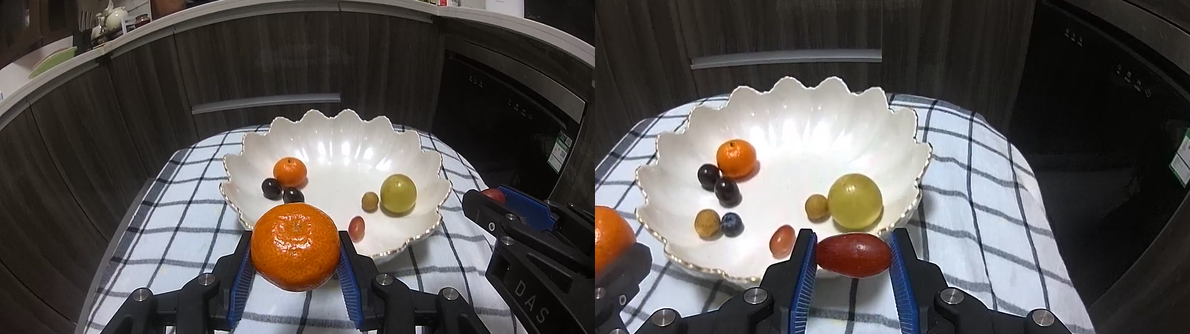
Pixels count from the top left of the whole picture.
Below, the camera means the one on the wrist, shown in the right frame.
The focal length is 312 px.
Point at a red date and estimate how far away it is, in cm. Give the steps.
Pixel: (854, 255)
Edge pixels: (854, 232), (854, 278)
Span in the image = 278 − 232 = 46 px
Real span ≈ 1.7 cm
Depth = focal length × real span / span in the image = 312 × 1.7 / 46 = 11.5 cm
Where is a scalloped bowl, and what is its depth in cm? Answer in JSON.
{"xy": [898, 129], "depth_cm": 32.1}
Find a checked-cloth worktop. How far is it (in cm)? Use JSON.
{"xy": [974, 210], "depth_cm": 29.0}
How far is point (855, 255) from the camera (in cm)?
10.9
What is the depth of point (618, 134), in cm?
94.1
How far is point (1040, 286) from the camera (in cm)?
21.0
